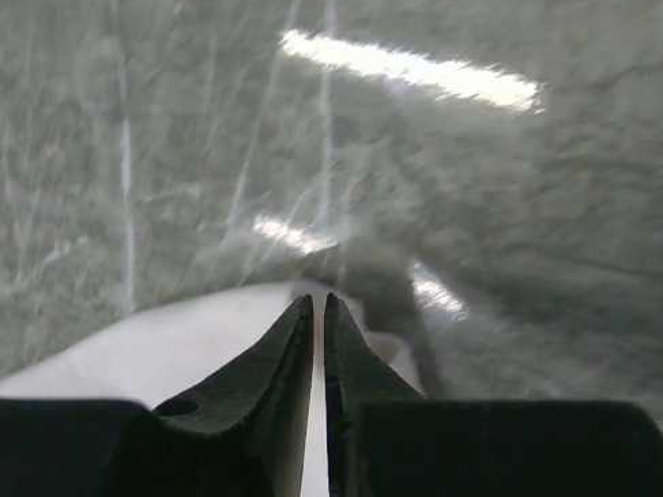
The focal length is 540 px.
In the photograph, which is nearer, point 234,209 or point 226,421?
point 226,421

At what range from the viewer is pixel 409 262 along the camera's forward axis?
0.17 m

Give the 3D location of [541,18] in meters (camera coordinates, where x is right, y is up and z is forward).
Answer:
(0.055, 0.060, 0.138)

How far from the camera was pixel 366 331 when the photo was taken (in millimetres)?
188

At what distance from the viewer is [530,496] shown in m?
0.03

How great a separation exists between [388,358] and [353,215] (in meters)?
0.05

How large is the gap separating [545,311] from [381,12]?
0.10 metres

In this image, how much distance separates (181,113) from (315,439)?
0.14 metres

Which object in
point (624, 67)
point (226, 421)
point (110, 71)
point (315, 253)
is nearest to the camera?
point (226, 421)

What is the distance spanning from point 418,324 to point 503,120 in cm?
7.0

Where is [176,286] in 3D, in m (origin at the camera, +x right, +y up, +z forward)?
(-0.067, -0.016, 0.232)

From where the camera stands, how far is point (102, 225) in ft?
0.81

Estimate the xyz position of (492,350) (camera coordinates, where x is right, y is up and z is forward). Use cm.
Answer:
(5.0, -3.2, 16.7)

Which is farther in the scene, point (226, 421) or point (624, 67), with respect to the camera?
point (624, 67)

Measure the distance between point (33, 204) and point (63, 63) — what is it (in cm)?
7.7

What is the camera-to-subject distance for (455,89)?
15.3cm

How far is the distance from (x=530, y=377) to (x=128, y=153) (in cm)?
17.9

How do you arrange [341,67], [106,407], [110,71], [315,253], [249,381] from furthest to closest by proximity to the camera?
[110,71]
[315,253]
[341,67]
[249,381]
[106,407]

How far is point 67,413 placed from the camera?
0.113ft

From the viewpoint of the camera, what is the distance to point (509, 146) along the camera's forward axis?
15.0 centimetres

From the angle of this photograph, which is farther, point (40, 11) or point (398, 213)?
point (40, 11)

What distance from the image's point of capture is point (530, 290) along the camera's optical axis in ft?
0.51

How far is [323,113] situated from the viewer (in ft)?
0.58
